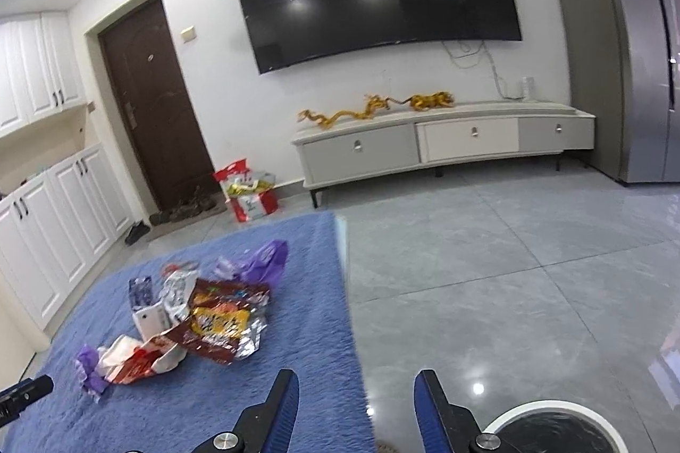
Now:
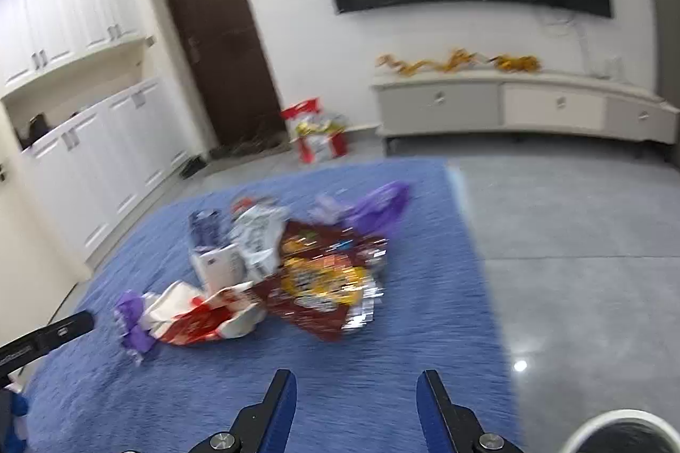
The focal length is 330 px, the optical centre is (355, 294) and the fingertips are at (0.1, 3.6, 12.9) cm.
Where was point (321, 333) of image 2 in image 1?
[222, 361]
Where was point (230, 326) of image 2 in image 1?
[160, 363]
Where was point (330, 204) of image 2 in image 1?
[227, 264]
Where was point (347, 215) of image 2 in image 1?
[242, 271]
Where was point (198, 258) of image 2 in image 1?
[135, 315]
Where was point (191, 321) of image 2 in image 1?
[134, 366]
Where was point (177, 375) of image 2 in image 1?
[126, 406]
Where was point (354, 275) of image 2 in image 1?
[242, 315]
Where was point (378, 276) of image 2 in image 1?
[264, 315]
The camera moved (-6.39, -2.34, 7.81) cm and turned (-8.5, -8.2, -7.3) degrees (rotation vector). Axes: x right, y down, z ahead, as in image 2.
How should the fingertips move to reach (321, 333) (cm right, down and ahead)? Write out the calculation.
In image 1: (222, 361)
Lens distortion: too large to triangulate
Estimated depth ≈ 22.7 cm
Right of the camera = (x − centre x) × depth ÷ focal length = (321 − 355) × 22.7 ÷ 330 = -2.3 cm
Down from the camera = (y − centre y) × depth ÷ focal length = (333 − 294) × 22.7 ÷ 330 = 2.7 cm
Offset = (right, down, depth) − fingertips = (-2.3, 2.7, 22.7) − (0.1, 3.6, 12.9) = (-2.4, -0.9, 9.8) cm
Between the fingers? no
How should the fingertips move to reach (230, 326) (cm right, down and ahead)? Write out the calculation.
In image 1: (160, 363)
Lens distortion: too large to triangulate
Estimated depth ≈ 24.4 cm
Right of the camera ≈ -9.8 cm
Down from the camera ≈ 2.5 cm
Offset = (right, down, depth) − fingertips = (-9.8, 2.5, 24.4) − (0.1, 3.6, 12.9) = (-9.9, -1.1, 11.5) cm
Between the fingers? no
